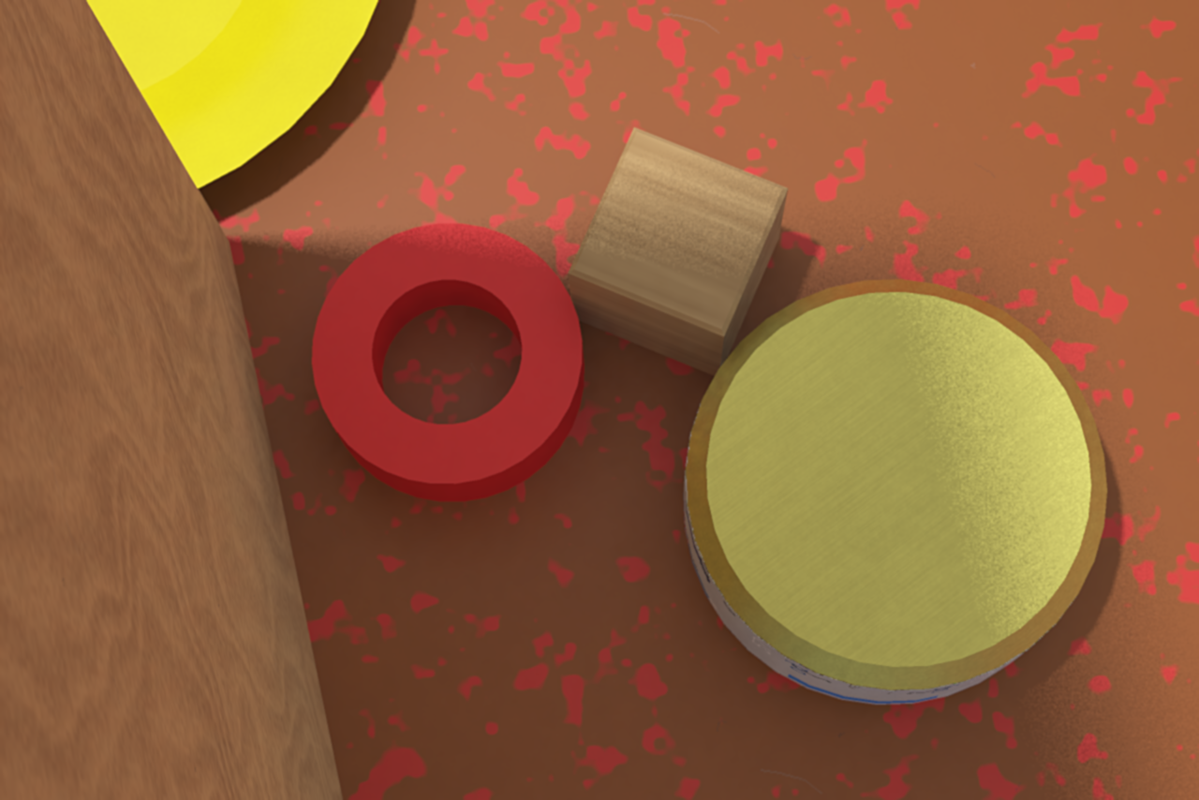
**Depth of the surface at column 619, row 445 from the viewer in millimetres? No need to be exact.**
About 470 mm from the camera.

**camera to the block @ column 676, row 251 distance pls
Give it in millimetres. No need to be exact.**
It's roughly 444 mm from the lens.

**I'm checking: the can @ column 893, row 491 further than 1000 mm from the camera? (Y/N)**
N.

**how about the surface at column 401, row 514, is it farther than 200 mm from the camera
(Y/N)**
Y.

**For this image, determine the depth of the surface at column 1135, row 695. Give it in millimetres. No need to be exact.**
The surface at column 1135, row 695 sits about 454 mm away.

